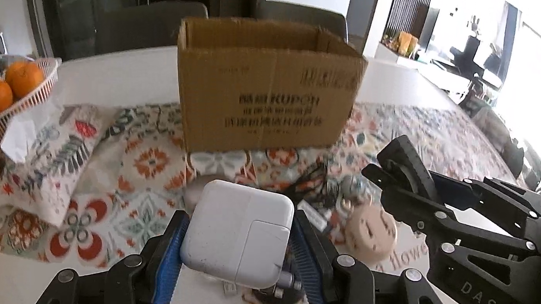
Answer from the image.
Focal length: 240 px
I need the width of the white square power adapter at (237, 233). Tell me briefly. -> 4.2cm or so.
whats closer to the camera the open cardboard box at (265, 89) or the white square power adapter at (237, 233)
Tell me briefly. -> The white square power adapter, by the look of it.
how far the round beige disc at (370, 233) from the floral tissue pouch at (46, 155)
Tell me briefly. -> Around 39.2cm.
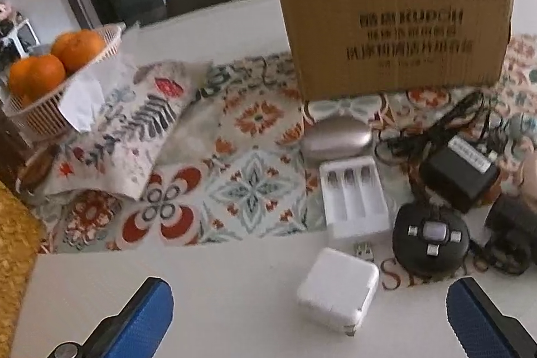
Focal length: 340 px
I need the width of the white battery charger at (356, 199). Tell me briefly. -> 4.8cm or so.
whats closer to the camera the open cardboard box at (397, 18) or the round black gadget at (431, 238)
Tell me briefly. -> The round black gadget, by the look of it.
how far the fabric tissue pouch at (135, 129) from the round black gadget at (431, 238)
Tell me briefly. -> Around 28.4cm.
